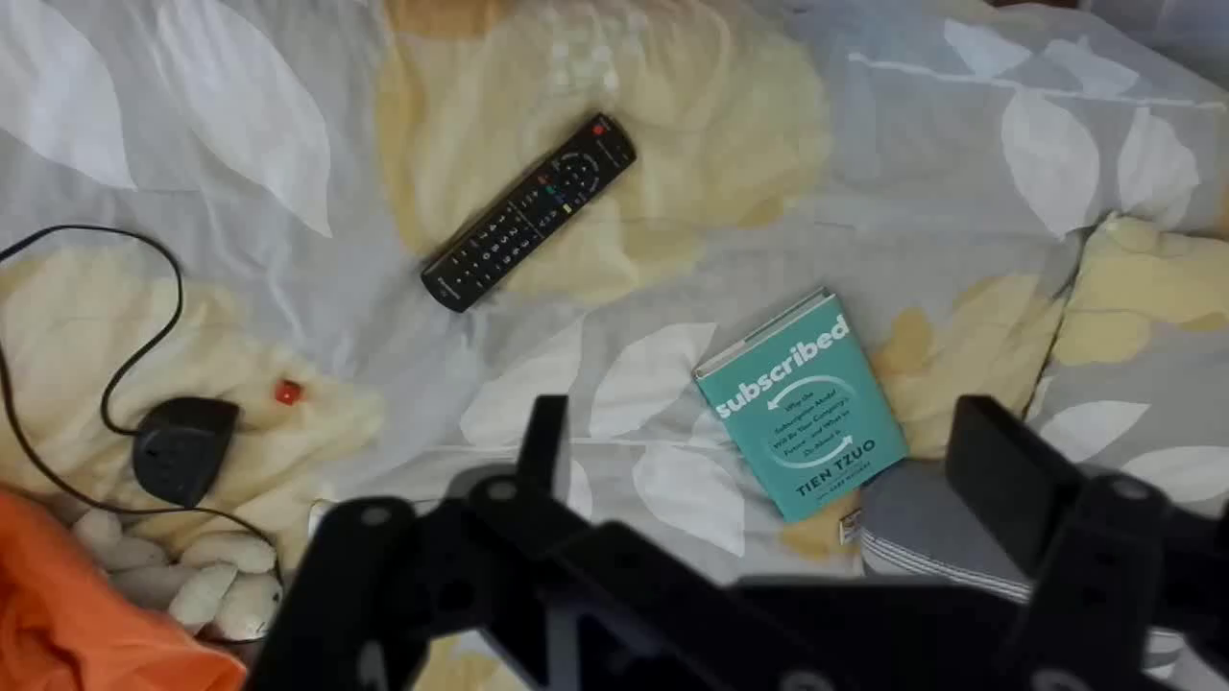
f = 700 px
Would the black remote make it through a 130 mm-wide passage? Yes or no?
yes
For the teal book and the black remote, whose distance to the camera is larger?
the teal book
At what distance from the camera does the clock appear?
599 mm
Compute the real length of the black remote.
215 mm
